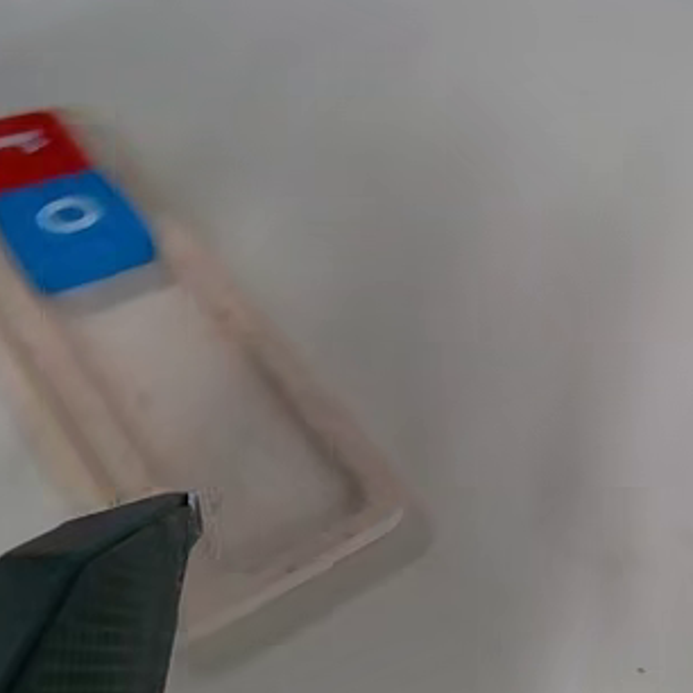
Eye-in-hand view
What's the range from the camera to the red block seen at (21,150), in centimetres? 26.1 cm
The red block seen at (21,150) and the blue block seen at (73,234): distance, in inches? 1.7 in
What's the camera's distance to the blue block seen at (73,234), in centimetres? 24.2 cm
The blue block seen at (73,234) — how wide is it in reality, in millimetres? 33 mm
